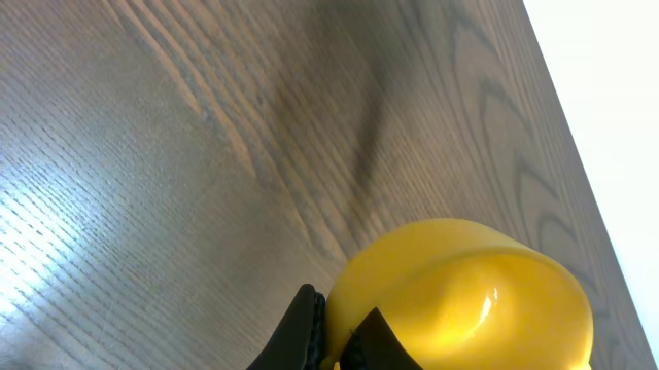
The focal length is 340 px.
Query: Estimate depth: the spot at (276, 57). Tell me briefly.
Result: Approximately 10.3 inches.
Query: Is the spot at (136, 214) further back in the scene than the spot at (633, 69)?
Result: nope
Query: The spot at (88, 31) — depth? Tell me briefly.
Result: Looks like 8.3 inches.
